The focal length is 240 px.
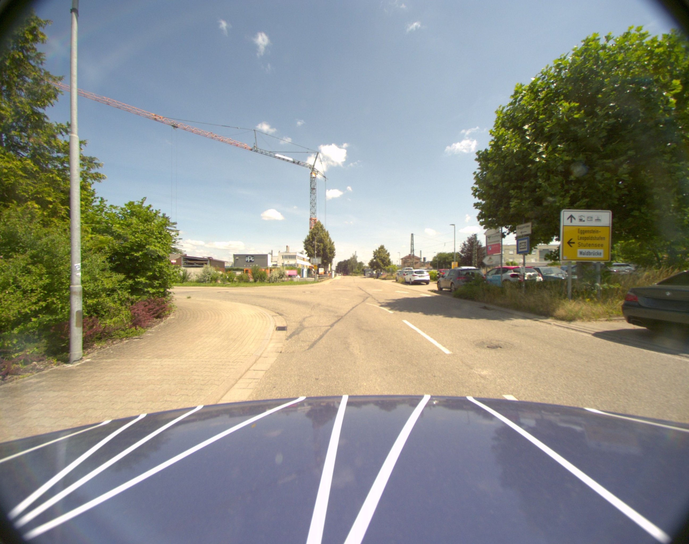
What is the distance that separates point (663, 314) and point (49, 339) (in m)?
11.0

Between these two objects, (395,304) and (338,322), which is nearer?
(338,322)

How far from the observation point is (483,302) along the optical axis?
1030 cm

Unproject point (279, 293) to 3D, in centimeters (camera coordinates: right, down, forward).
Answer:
(-483, 135, 1758)

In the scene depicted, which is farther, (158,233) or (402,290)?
(402,290)

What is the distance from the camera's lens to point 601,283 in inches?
308

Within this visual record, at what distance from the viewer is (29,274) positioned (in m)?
4.27

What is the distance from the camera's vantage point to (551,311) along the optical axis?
23.4ft

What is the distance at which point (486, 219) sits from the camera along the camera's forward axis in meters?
9.76

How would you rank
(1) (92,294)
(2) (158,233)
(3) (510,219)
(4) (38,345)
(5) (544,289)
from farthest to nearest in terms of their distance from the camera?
(5) (544,289)
(3) (510,219)
(2) (158,233)
(1) (92,294)
(4) (38,345)

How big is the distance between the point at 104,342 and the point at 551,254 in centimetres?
1624

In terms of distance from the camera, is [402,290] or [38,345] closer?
[38,345]

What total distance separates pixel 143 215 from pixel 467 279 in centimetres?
1394

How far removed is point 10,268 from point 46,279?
658mm

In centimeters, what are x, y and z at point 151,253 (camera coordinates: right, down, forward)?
(-534, -59, 665)

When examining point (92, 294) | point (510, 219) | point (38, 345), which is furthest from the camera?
point (510, 219)

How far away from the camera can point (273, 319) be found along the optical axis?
876 centimetres

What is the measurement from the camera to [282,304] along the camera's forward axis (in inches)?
476

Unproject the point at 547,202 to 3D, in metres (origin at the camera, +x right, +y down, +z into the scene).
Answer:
(6.38, -2.29, 7.67)

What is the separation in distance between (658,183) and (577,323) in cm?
468

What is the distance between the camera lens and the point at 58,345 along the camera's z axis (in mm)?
4255

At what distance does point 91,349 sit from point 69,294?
5.49 feet

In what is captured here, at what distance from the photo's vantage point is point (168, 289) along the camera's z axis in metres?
8.33
